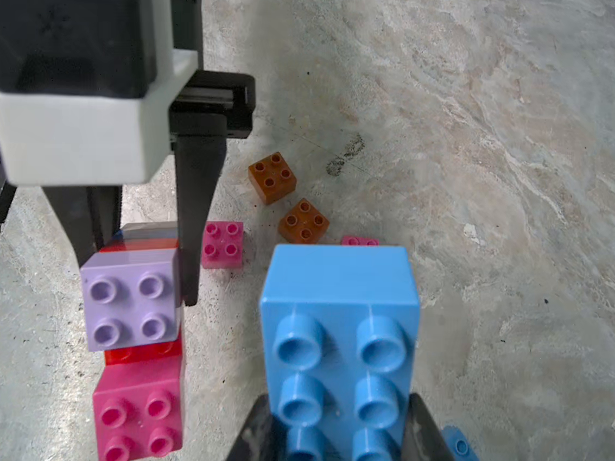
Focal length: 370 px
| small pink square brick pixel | (223, 245) |
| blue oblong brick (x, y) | (337, 299) |
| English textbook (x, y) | Not in the image. |
